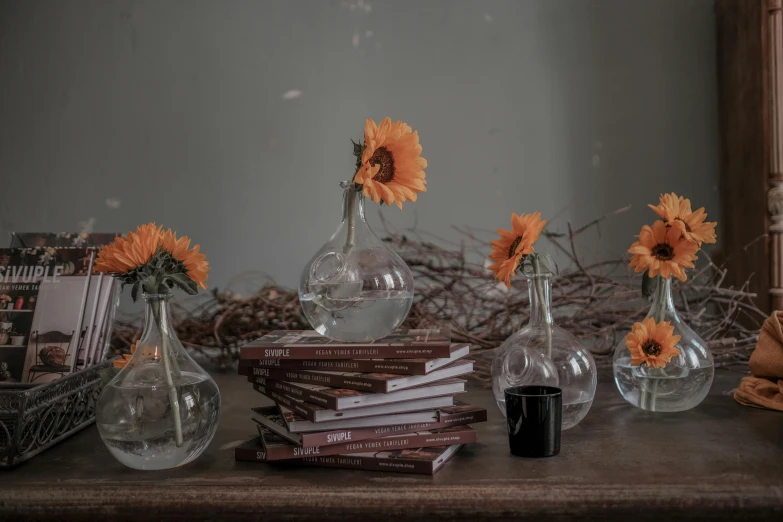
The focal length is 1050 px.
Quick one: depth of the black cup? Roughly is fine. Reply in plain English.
I'd estimate 106cm.
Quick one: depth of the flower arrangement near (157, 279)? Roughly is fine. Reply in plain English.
I'd estimate 106cm.
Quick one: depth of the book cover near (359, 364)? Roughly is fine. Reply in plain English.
I'd estimate 108cm.
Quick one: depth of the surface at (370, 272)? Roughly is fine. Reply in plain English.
I'd estimate 111cm.
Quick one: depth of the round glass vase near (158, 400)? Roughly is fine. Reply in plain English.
I'd estimate 103cm.
